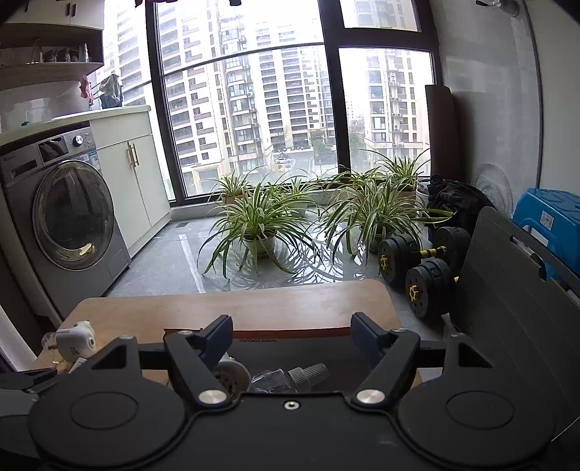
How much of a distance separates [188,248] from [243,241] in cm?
45.4

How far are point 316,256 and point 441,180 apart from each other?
0.741m

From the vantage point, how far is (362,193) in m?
1.115

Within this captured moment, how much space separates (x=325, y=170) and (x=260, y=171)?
437 mm

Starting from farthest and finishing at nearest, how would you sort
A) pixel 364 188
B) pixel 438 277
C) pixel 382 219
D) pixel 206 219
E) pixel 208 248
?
pixel 206 219, pixel 208 248, pixel 364 188, pixel 382 219, pixel 438 277

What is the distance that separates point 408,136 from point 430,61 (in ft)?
1.943

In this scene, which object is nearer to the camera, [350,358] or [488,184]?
[350,358]

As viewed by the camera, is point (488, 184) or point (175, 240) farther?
point (175, 240)

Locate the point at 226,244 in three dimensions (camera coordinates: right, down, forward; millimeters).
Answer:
(-276, -40, 1114)

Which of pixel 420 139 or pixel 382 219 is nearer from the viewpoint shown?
pixel 382 219

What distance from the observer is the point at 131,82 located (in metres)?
1.454

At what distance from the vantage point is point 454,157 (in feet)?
4.151

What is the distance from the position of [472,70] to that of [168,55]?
194.4 cm

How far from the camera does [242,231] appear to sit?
3.627ft

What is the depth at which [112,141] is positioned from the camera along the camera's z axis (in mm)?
1163

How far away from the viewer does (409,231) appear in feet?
3.293

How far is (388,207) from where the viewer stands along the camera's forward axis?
1.090 metres

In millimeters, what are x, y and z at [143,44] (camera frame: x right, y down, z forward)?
(-1093, -1540, 1297)

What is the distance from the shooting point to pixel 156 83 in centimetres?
144.8

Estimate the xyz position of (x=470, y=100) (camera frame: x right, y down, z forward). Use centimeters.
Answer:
(98.2, -84.1, 106.3)

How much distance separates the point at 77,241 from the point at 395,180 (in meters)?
1.605

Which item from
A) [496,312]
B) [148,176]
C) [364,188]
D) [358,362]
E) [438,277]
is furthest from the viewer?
[148,176]

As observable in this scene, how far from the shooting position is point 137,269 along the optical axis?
4.328 feet
